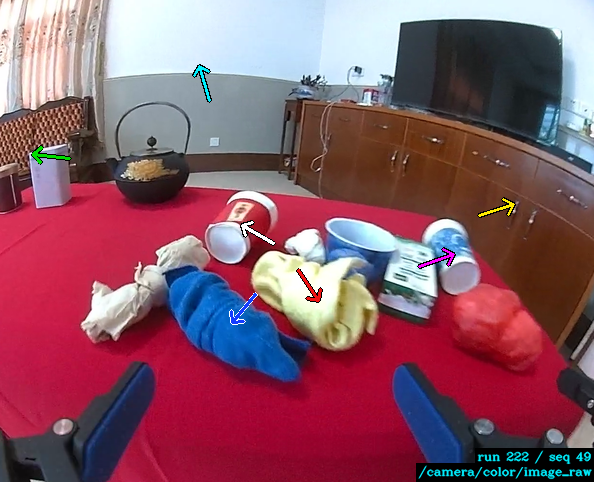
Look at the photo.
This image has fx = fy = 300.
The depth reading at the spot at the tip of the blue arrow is 18.6 cm.
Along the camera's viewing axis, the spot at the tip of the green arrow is 39.9 cm out.
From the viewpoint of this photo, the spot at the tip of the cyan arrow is 226.9 cm away.
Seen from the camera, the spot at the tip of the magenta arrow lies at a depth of 32.4 cm.
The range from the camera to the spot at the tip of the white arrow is 32.1 cm.
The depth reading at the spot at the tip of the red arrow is 20.8 cm.
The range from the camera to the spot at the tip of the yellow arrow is 97.8 cm.
